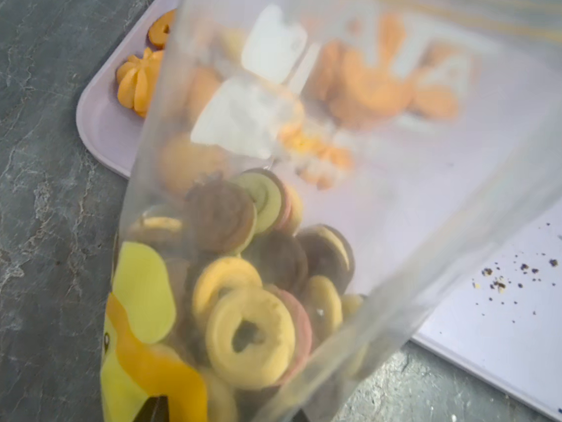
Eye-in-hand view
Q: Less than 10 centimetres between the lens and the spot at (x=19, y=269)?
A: No.
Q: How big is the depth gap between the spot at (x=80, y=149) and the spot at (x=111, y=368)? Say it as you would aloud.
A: Eleven centimetres.
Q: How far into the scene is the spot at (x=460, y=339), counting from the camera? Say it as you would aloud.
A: Twenty-two centimetres.
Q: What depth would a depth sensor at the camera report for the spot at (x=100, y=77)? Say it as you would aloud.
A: Nineteen centimetres.
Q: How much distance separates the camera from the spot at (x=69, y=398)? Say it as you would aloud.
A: Fourteen centimetres.
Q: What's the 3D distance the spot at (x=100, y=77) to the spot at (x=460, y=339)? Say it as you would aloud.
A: Twenty-six centimetres.
